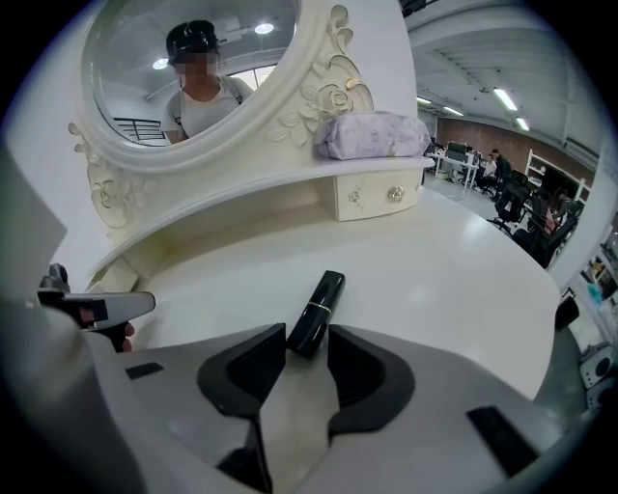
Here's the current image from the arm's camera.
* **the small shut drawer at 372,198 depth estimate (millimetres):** 196
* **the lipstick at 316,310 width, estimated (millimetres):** 22
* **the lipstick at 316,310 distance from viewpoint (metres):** 0.118
